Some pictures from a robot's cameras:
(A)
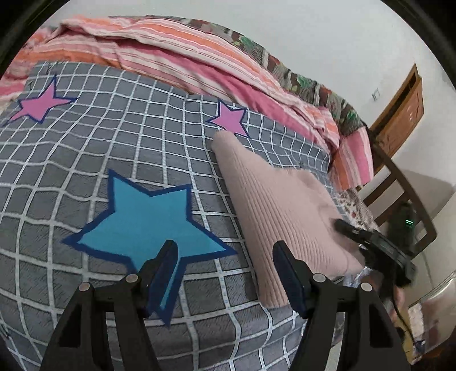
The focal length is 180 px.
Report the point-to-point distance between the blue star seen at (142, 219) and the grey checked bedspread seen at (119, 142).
14.2cm
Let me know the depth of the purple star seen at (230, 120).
41.0cm
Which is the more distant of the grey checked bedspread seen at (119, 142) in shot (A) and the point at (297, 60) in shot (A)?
the point at (297, 60) in shot (A)
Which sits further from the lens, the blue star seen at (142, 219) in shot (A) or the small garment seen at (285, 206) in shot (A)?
the small garment
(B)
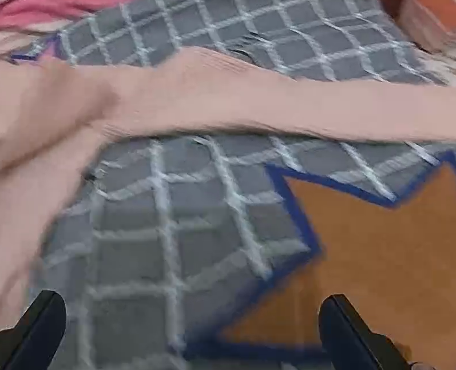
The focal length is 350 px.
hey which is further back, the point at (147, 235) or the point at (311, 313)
the point at (147, 235)
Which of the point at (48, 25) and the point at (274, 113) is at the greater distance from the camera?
the point at (48, 25)
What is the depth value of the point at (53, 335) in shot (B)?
9.0cm
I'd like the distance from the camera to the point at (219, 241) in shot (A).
18.9cm
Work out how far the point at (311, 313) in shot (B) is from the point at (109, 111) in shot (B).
24.4cm
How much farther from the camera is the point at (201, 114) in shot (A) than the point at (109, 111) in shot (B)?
7.0cm
